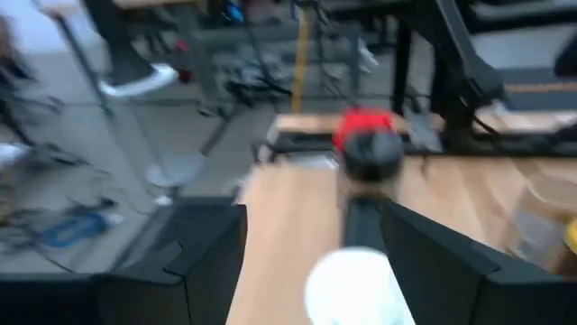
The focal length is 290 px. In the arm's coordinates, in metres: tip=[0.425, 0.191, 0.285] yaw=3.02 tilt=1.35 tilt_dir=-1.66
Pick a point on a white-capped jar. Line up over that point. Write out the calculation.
White-capped jar: pixel (352, 284)
Going straight down, the gripper lands at: (325, 273)
Gap right in the picture: about 0.011 m
Gap up in the picture: about -0.007 m
Picture right, in the arm's axes = (cos(yaw), sin(yaw)) = (cos(3.02), sin(3.02)) = (-0.993, 0.121)
Picture up, in the arm's axes = (-sin(yaw), cos(yaw)) = (-0.121, -0.993)
Move = gap right * picture right + gap up * picture up = 0.011 * (-0.993, 0.121) + (-0.007) * (-0.121, -0.993) = (-0.010, 0.008) m
New position = tip + move = (0.425, 0.191) + (-0.010, 0.008) = (0.415, 0.199) m
Length of the move = sqrt((-0.010)^2 + 0.008^2) = 0.013 m
Lined up before the move (within 0.02 m)? 0.013 < 0.02, so yes
